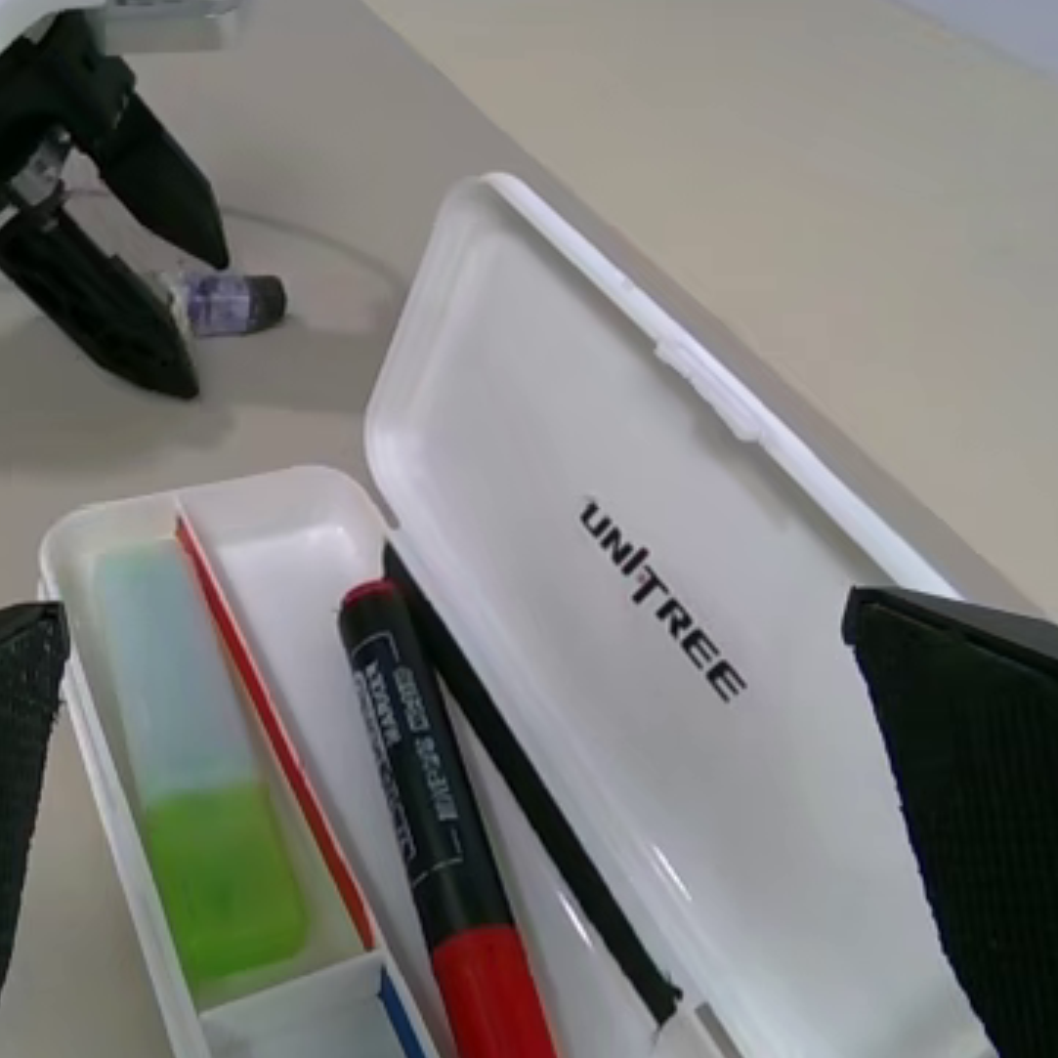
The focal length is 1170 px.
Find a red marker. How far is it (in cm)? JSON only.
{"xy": [452, 851], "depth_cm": 23.7}
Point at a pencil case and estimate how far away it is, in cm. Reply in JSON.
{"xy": [622, 619], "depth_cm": 24.9}
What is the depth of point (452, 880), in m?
0.232
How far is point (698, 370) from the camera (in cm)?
21.7
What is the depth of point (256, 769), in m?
0.258
